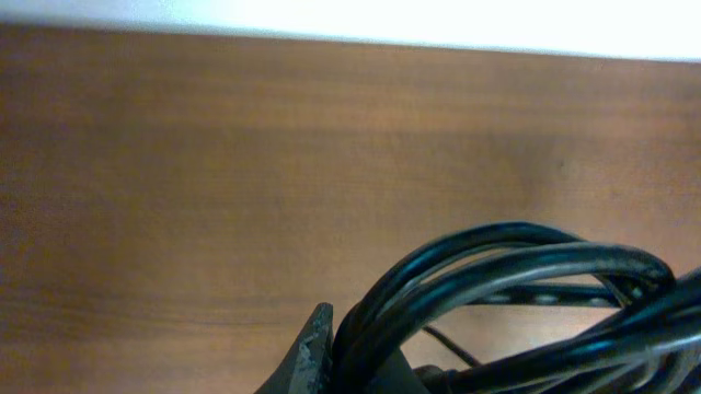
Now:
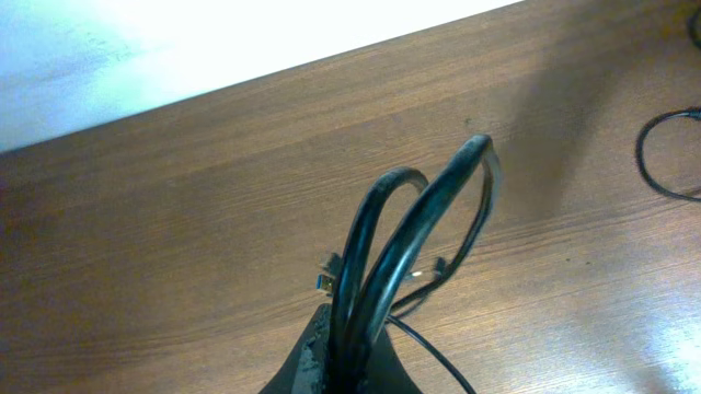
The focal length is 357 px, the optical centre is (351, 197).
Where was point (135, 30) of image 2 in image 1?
out of view
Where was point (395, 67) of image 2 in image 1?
[502, 82]
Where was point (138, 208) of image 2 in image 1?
[179, 148]
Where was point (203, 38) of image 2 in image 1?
out of view
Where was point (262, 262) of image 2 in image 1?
[320, 253]
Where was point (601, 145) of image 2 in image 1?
[677, 227]
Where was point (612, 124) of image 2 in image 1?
[691, 209]
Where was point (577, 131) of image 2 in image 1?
[659, 207]
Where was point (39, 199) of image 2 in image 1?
[48, 98]
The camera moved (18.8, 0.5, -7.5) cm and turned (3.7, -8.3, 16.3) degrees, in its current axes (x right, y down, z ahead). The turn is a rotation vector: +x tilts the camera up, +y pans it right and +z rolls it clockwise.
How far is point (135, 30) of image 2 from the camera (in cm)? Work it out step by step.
Match in image 1: out of view, so can't triangulate
Depth by eye ≈ 49.9 cm
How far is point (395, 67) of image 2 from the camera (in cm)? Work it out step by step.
Match in image 1: (502, 82)
Lens distortion: small
Corrected for the turn = (502, 82) rotated by (-3.7, 8.3, -16.3) degrees = (524, 53)
Shift in x = 524 − 395 = 129 px
Pixels from centre = 524 − 351 = 173 px
Depth = (focal length × move right − pixels from centre × move ahead) / shift = (357 × 18.8 − 173 × (-7.5)) / 129 = (6711.6 − (-1297.5)) / 129 = 8009.1 / 129 = 62.1 cm
